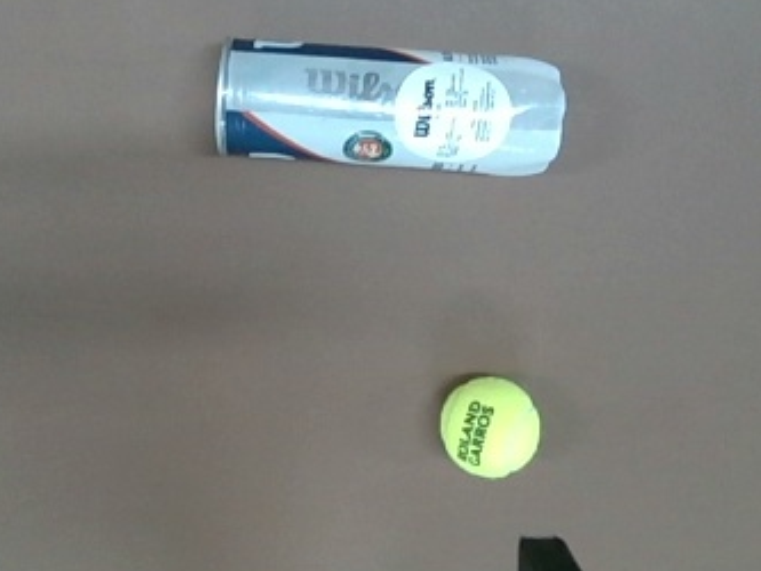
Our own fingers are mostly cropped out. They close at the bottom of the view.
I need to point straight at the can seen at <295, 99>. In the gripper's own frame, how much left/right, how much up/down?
right 1 mm and up 97 mm
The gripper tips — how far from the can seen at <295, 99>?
392 mm
